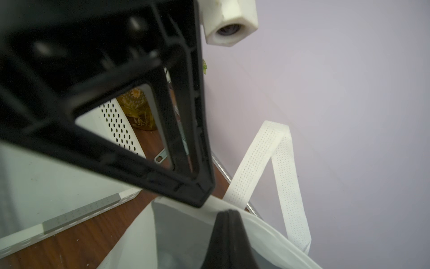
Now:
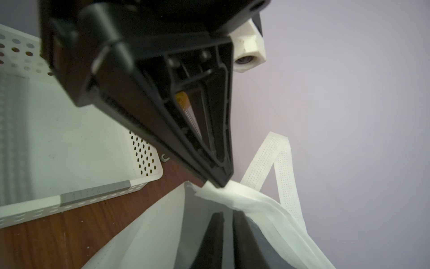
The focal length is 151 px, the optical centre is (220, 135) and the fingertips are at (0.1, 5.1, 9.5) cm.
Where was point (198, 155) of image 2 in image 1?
[145, 183]
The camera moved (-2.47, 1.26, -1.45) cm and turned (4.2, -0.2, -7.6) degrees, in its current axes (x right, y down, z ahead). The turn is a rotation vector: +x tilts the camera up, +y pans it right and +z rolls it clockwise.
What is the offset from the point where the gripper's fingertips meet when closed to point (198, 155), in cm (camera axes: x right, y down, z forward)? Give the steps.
Same point in image 1: (145, 183)
Lens distortion: small
Corrected for the turn = (145, 183) rotated by (-4.2, 0.2, 7.6) degrees = (137, 185)
Parallax in x = 137 − 198 = -61 px
Pixels from centre = 137 − 220 = -83 px
Depth = (focal length × move right − pixels from centre × move ahead) ÷ parallax = (151 × (-2.47) − (-83) × (-1.45)) ÷ (-61) = (-372.97 − 120.35) ÷ (-61) = -493.32 ÷ (-61) = 8.1 cm
Right of the camera = (x − centre x) × depth ÷ focal length = (198 − 220) × 8.1 ÷ 151 = -1.2 cm
Down from the camera = (y − centre y) × depth ÷ focal length = (155 − 135) × 8.1 ÷ 151 = 1.1 cm
From the fingertips = (right, down, depth) − fingertips = (-1.2, 1.1, 8.1) − (0.1, 5.1, 9.5) = (-1.3, -4.0, -1.4) cm
Would closing now pinch that exact spot? no
